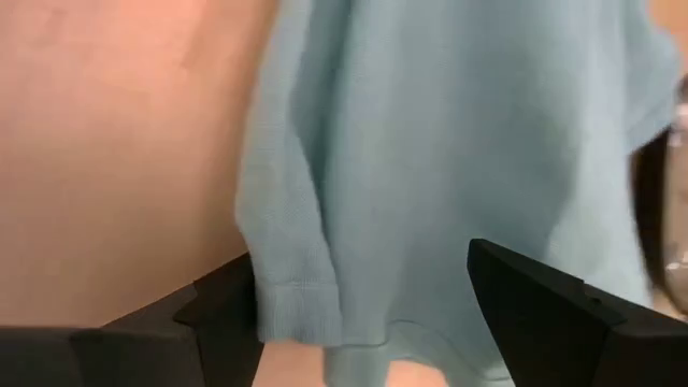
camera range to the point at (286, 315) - 9.2 cm.
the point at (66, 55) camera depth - 7.4 cm.
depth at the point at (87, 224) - 7.8 cm.
